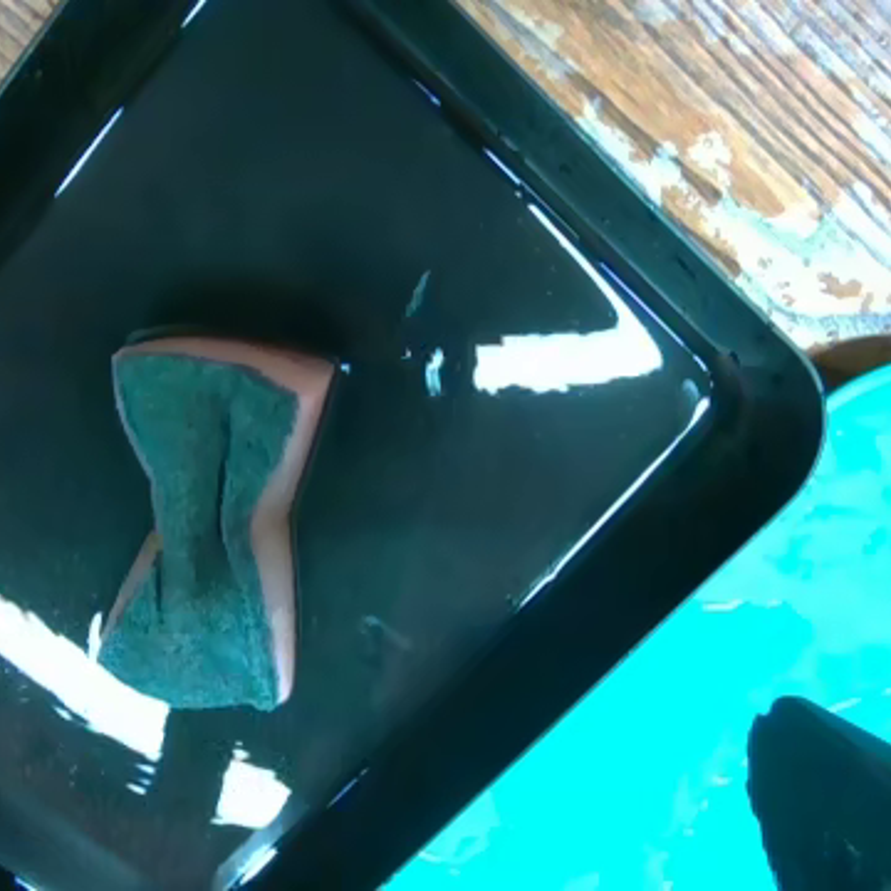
1. Straight-line distance, gripper fingertips to the green-and-pink sponge?
1. 4.3 in 2. 25.1 in 3. 7.8 in 4. 14.0 in
1.
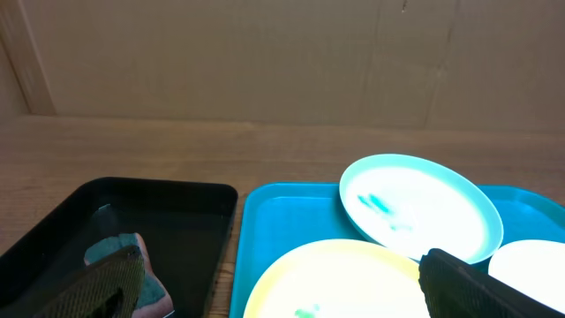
2. Straight-line distance, gripper fingertips to the cyan plate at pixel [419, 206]?
1. 55.0 in 2. 112.5 in 3. 26.9 in 4. 13.1 in
4.
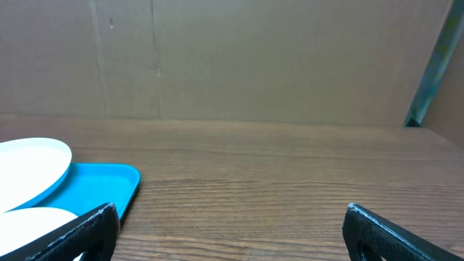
3. Straight-line distance, gripper fingertips to the white plate at pixel [37, 217]?
1. 40.7 in 2. 22.7 in 3. 12.7 in
3.
